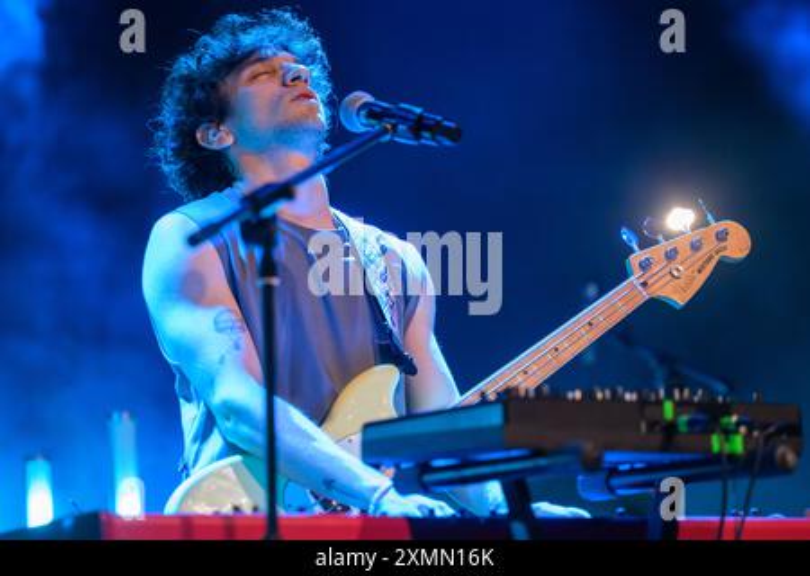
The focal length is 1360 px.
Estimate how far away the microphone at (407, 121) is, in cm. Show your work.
Edges: (339, 106), (459, 140)
Real span parallel to the image plane ≈ 32.1 cm
Span in pixels = sqrt((459 - 339)^2 + (140 - 106)^2) = 125 px
Depth = focal length * real span / span in pixels = 1360 * 32.1 / 125 = 349.2 cm
